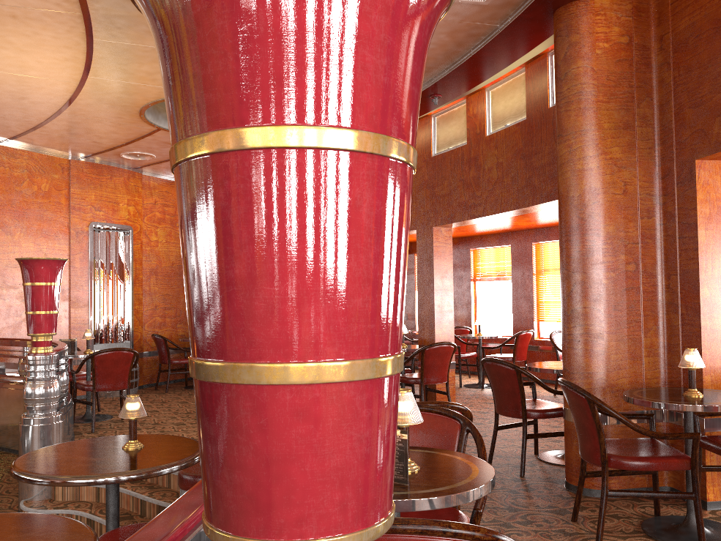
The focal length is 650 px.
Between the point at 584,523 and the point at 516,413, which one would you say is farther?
the point at 516,413

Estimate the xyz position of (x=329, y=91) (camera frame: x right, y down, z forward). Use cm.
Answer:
(-3, -17, 63)

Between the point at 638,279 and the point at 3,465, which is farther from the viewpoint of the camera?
the point at 3,465

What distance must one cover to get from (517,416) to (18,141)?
6.62 m

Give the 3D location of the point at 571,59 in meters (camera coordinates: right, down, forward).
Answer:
(1.36, -1.36, 4.20)

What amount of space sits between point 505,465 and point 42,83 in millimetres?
5062

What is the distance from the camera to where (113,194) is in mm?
9033

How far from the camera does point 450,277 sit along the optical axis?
290 inches

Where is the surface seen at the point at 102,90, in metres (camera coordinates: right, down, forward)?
(-2.36, -1.65, 5.97)

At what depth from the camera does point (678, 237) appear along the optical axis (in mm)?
4001

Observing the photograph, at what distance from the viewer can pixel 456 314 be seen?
10.9m

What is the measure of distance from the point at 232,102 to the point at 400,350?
0.32m

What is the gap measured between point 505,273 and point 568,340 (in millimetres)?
6036

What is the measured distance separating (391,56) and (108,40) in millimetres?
4825

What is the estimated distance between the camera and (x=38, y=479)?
2.64 meters

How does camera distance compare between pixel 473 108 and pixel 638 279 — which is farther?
pixel 473 108

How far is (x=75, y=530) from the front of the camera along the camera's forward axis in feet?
6.55

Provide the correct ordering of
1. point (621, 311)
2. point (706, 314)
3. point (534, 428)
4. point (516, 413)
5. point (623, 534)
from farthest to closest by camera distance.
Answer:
point (534, 428), point (516, 413), point (621, 311), point (706, 314), point (623, 534)

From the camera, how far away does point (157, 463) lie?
282cm

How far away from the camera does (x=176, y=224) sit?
402 inches

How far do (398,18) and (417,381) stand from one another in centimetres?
607

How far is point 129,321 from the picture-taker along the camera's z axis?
30.3 ft

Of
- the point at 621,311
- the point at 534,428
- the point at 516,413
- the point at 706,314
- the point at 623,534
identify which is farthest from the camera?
the point at 534,428
